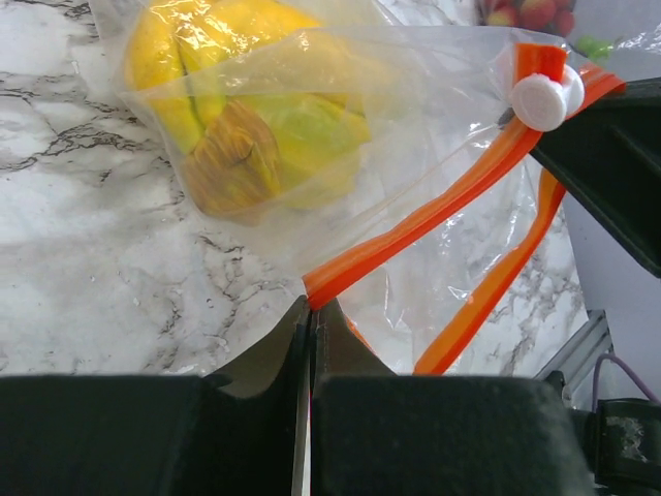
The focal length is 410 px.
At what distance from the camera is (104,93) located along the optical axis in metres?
0.213

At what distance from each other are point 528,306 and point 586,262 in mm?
231

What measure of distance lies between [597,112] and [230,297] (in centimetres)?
20.2

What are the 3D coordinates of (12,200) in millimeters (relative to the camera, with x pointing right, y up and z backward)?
(-146, 24, -182)

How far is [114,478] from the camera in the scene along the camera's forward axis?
0.093 ft

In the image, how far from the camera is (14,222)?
181 millimetres

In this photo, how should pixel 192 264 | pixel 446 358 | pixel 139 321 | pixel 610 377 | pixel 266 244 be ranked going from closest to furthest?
pixel 446 358 → pixel 139 321 → pixel 192 264 → pixel 266 244 → pixel 610 377

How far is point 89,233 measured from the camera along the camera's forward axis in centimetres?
20.0

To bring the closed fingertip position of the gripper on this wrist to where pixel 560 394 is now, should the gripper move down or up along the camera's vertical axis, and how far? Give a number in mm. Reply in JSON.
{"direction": "down", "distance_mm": 163}

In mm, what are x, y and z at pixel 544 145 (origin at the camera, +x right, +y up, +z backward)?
(80, 41, -152)

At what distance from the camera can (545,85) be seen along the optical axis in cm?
11.7

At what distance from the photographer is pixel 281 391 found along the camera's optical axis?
6.7cm

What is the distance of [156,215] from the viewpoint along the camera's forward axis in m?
0.222

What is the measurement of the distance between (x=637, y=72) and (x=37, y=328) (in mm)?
616

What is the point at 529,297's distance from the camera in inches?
20.00

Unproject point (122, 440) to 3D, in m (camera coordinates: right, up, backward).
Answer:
(-0.016, -0.014, -0.030)

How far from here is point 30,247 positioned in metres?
0.184

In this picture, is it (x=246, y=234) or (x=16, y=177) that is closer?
(x=16, y=177)

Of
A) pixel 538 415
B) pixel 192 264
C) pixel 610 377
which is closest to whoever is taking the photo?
pixel 538 415

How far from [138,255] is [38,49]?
0.110 m

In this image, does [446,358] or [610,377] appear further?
[610,377]

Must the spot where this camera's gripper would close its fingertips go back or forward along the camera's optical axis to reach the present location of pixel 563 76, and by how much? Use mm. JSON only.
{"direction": "back", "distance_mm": 29}

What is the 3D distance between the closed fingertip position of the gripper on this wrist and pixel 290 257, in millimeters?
122

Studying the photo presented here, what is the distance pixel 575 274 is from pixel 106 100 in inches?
25.66

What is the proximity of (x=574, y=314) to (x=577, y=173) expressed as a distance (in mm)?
538

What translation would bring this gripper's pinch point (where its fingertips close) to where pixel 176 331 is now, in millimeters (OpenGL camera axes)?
(-80, -24, -73)
